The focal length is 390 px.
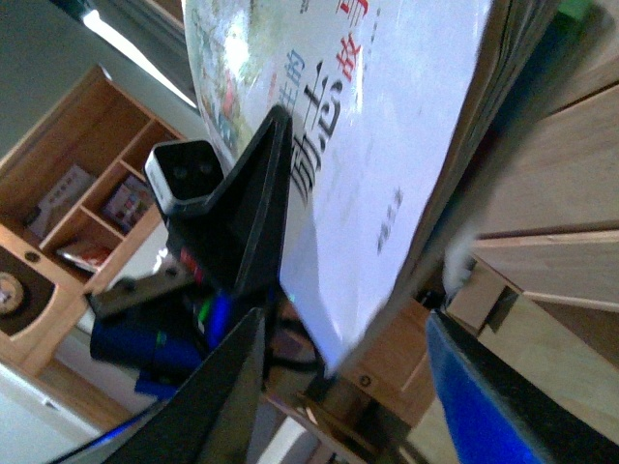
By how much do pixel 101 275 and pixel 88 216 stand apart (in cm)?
25.9

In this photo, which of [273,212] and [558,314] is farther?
[558,314]

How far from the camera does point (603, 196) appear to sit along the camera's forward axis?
1.211 feet

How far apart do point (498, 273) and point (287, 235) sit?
67.7 cm

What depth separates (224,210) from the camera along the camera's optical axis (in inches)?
7.58

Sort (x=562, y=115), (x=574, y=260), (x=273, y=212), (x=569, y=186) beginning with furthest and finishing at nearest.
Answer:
(x=574, y=260)
(x=569, y=186)
(x=562, y=115)
(x=273, y=212)

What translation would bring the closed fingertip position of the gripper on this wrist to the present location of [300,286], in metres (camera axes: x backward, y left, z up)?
(-0.065, 0.012, 0.001)

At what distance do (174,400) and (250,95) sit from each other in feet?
0.466

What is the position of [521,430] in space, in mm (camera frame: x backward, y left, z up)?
(-66, -37, -34)

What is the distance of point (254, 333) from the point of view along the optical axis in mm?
90

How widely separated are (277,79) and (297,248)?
69 mm

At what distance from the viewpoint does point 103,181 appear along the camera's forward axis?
1412 mm

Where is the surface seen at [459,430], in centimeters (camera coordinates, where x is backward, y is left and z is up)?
(-8.9, -3.5, -4.5)

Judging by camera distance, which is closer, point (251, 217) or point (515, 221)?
point (251, 217)

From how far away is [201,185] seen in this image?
0.218 meters

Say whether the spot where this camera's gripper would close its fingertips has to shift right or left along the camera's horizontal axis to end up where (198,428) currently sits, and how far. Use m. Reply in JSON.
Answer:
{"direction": "left", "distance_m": 0.027}

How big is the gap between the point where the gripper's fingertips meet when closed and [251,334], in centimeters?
2.3

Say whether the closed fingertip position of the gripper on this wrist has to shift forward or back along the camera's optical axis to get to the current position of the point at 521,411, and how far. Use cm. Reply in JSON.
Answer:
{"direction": "back", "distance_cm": 3.4}

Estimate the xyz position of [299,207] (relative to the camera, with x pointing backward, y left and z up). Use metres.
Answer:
(-0.158, 0.004, 0.012)

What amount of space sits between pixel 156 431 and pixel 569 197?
1.508ft

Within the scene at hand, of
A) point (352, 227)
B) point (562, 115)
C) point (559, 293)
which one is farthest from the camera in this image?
point (559, 293)

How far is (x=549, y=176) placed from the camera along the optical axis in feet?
1.290

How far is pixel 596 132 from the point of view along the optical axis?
1.028 feet

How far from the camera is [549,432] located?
2.41 inches

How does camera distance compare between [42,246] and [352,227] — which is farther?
[42,246]

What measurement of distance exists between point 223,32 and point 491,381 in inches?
7.10

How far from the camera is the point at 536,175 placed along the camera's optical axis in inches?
15.98
